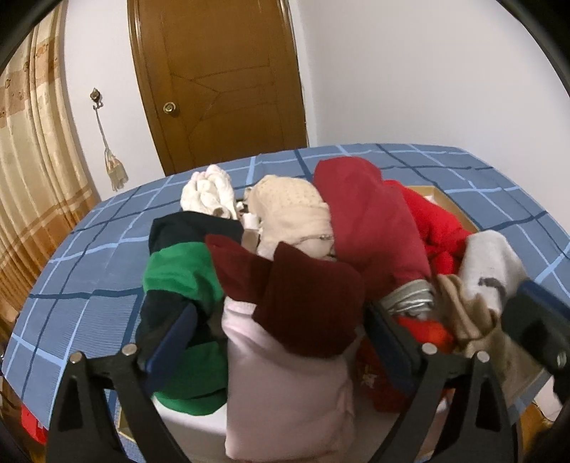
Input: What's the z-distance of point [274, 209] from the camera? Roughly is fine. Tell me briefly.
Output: About 7 in from the camera.
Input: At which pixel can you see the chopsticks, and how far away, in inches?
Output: I'd need a view that shows the chopsticks, and this one doesn't.
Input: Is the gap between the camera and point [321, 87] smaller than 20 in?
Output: no
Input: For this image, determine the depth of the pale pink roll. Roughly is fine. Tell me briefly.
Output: 4 in, roughly.
